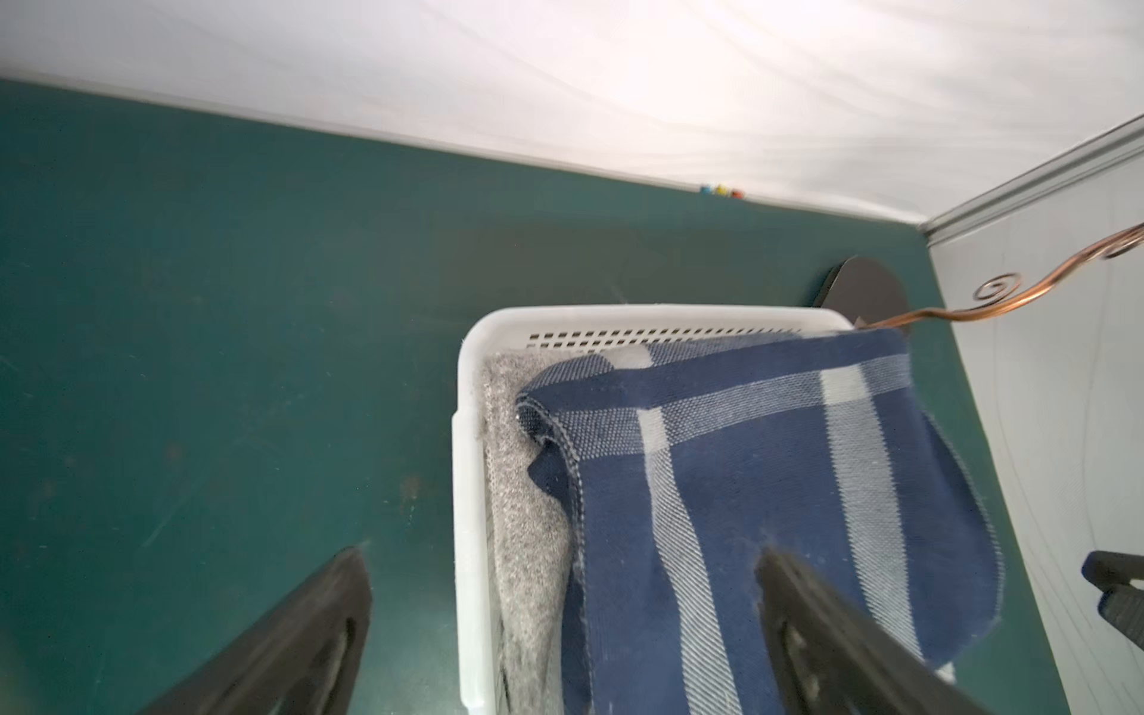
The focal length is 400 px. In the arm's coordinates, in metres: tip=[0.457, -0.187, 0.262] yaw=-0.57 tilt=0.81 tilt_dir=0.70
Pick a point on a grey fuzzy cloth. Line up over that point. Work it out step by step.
Grey fuzzy cloth: at (530, 522)
Where the gripper would land: (493, 523)
Offset right in the image ≈ 0.017 m
Offset up in the image ≈ 0.001 m
Image right, in the arm's axes = (cos(yaw), sin(yaw)) = (cos(-0.57), sin(-0.57)) = (0.842, -0.540)
Image up, in the arm's axes = (-sin(yaw), cos(yaw)) = (0.540, 0.842)
Move = offset right · image right + offset up · image up = 0.017 · (0.842, -0.540) + 0.001 · (0.540, 0.842) = (0.015, -0.008) m
New position = tip + move = (0.457, -0.187) + (0.015, -0.008) = (0.472, -0.195) m
Length of the move = √(0.015² + (-0.008)²) = 0.017 m
Lined up before moving (within 0.02 m)? 0.017 < 0.02, so yes
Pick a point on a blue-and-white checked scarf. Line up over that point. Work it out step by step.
Blue-and-white checked scarf: at (724, 448)
Where the gripper would land: (493, 523)
Offset right in the image ≈ 0.124 m
Offset up in the image ≈ 0.037 m
Image right, in the arm's axes = (cos(yaw), sin(yaw)) = (cos(-0.57), sin(-0.57)) = (0.842, -0.540)
Image up, in the arm's axes = (-sin(yaw), cos(yaw)) = (0.540, 0.842)
Move = offset right · image right + offset up · image up = 0.124 · (0.842, -0.540) + 0.037 · (0.540, 0.842) = (0.124, -0.036) m
New position = tip + move = (0.457, -0.187) + (0.124, -0.036) = (0.581, -0.223) m
Length of the move = √(0.124² + (-0.036)²) = 0.129 m
Lined up before moving (within 0.02 m)? 0.129 ≥ 0.02, so no
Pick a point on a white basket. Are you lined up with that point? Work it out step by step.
White basket: at (586, 329)
Where the gripper would land: (493, 523)
Offset right in the image ≈ 0.062 m
Offset up in the image ≈ 0.118 m
Image right, in the arm's axes = (cos(yaw), sin(yaw)) = (cos(-0.57), sin(-0.57)) = (0.842, -0.540)
Image up, in the arm's axes = (-sin(yaw), cos(yaw)) = (0.540, 0.842)
Move = offset right · image right + offset up · image up = 0.062 · (0.842, -0.540) + 0.118 · (0.540, 0.842) = (0.116, 0.066) m
New position = tip + move = (0.457, -0.187) + (0.116, 0.066) = (0.573, -0.121) m
Length of the move = √(0.116² + 0.066²) = 0.133 m
Lined up (within 0.02 m)? 0.133 ≥ 0.02, so no
